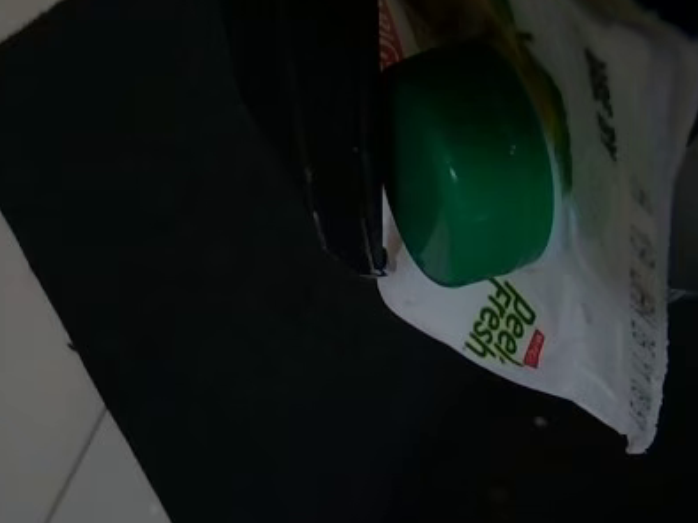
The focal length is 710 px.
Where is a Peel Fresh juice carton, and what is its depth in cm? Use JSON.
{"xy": [544, 245], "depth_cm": 8.3}
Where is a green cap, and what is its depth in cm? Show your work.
Pixel: (472, 163)
Endpoints: (431, 51), (499, 275)
Apparent size = sqrt((499 - 431)^2 + (275 - 51)^2) = 234 px
Physical size ≈ 2.6 cm
Distance = focal length * physical size / apparent size = 710 * 2.6 / 234 = 7.9 cm
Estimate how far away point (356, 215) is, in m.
0.081
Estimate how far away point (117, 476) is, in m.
0.700
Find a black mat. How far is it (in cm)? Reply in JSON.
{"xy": [280, 440], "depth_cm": 67.9}
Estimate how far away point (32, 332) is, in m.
0.723
